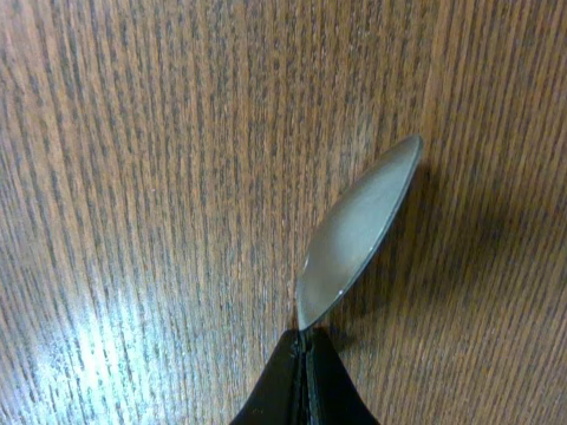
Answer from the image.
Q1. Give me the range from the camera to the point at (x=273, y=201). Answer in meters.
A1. 0.084 m

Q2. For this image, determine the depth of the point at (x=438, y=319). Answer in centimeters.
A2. 9.4 cm

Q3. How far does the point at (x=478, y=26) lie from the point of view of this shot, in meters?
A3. 0.071 m

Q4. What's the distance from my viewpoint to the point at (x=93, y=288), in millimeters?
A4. 91 mm

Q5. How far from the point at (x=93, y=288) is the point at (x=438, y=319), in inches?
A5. 3.3 in

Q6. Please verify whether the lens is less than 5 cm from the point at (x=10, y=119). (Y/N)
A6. N

